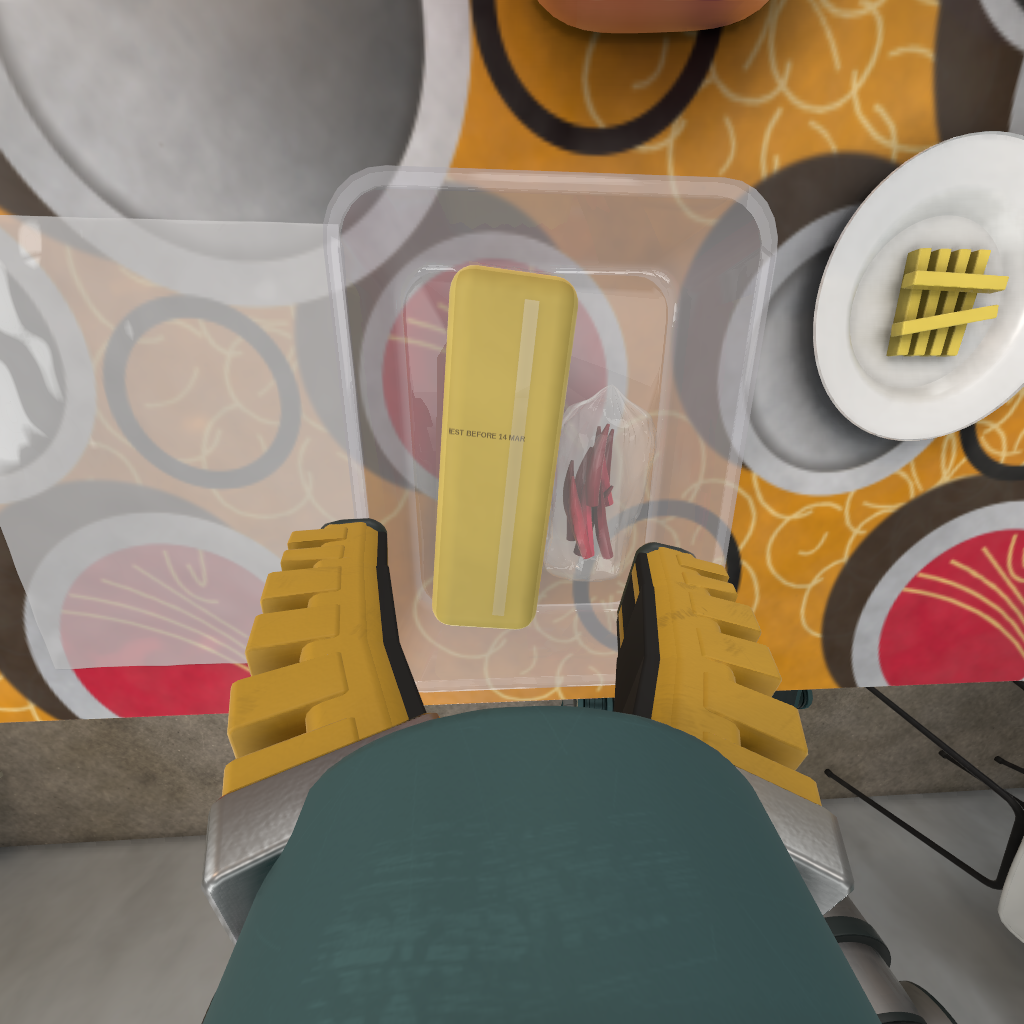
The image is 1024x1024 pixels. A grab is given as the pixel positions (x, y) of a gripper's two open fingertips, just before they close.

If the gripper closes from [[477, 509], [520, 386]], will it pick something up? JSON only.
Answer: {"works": false, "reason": "too_narrow"}

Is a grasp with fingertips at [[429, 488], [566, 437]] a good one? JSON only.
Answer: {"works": true}

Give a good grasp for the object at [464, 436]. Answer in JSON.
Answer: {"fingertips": [[425, 455], [566, 469]]}

